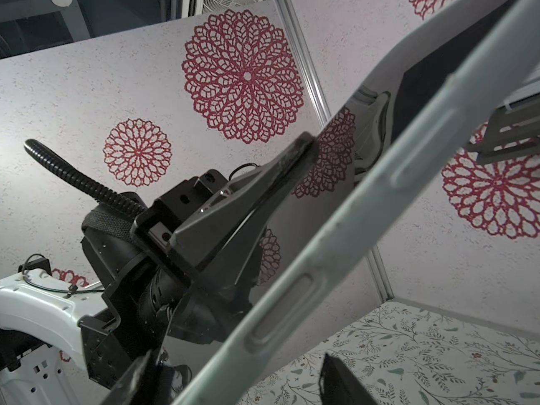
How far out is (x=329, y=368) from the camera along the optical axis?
0.286 ft

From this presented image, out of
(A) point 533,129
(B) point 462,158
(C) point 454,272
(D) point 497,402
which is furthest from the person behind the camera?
(C) point 454,272

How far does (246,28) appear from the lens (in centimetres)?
86.4

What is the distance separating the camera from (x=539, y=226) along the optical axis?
1.773 feet

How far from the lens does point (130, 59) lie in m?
0.729

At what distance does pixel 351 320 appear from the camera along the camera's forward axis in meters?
0.889

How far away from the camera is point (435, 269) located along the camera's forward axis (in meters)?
0.751

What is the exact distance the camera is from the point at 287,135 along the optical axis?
0.877m

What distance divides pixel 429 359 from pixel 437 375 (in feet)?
0.143

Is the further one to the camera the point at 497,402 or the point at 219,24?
the point at 219,24

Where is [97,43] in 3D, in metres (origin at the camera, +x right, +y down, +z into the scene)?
(-0.455, -0.390, 0.702)

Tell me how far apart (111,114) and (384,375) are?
0.852m

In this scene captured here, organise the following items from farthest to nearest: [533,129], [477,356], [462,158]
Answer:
1. [462,158]
2. [477,356]
3. [533,129]

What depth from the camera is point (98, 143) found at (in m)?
0.678

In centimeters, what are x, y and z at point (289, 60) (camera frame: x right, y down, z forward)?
(5.5, -41.4, 90.5)

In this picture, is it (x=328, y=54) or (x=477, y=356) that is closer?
(x=477, y=356)

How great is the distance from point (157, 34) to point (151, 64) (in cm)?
8.5

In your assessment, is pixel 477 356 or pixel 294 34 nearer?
pixel 477 356

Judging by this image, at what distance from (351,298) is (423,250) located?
253mm

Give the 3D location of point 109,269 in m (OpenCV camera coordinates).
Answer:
(-0.131, 0.051, 0.213)

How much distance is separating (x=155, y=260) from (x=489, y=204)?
66.3 centimetres

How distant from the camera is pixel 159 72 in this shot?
754mm

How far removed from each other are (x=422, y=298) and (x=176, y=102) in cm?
85.0
